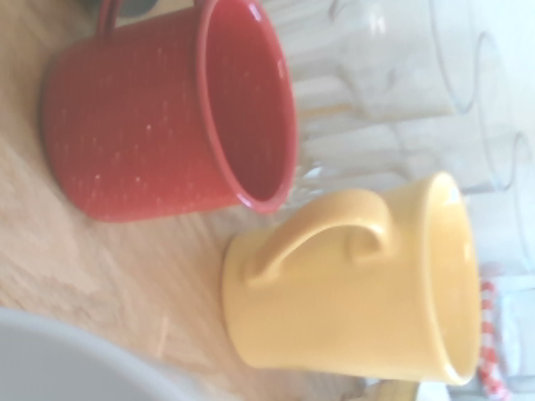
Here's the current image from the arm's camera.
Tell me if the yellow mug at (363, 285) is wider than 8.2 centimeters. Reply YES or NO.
YES
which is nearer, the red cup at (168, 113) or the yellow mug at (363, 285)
the red cup
